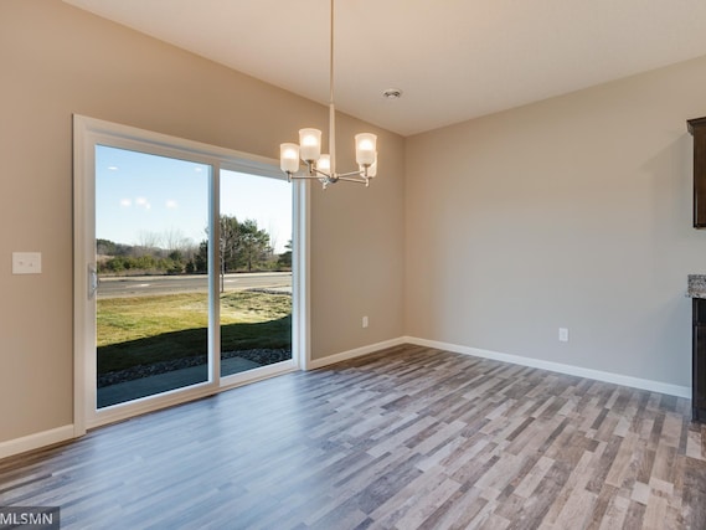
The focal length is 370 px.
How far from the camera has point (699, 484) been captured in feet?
6.24

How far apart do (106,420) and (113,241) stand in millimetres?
1307

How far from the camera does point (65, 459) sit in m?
2.32

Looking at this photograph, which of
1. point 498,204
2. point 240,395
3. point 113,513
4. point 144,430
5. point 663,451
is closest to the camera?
point 113,513

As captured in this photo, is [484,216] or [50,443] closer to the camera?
[50,443]

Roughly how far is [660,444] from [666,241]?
1768 millimetres

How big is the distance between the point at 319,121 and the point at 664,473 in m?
4.04

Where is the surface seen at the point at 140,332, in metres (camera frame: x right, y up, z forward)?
(-1.68, -0.53, 3.03)

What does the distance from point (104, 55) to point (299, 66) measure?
4.74ft

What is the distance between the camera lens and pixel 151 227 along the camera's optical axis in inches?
120

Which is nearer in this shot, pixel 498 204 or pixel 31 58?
pixel 31 58

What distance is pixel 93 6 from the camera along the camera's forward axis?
2.61 meters

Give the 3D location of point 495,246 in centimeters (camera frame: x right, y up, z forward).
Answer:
(168, 22, 428)

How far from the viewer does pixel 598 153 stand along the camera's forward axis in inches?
138

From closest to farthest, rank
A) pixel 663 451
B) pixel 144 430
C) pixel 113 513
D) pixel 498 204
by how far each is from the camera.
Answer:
pixel 113 513
pixel 663 451
pixel 144 430
pixel 498 204

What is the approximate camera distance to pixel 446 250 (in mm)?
4741

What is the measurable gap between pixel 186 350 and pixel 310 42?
2751mm

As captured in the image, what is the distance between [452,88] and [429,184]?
1.42m

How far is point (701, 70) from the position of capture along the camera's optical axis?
2966 mm

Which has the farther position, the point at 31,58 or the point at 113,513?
the point at 31,58

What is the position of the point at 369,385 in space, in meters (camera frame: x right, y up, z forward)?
(0.16, -1.13, 3.49)

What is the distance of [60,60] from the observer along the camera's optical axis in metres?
2.56

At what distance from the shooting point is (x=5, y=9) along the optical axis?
7.78 feet
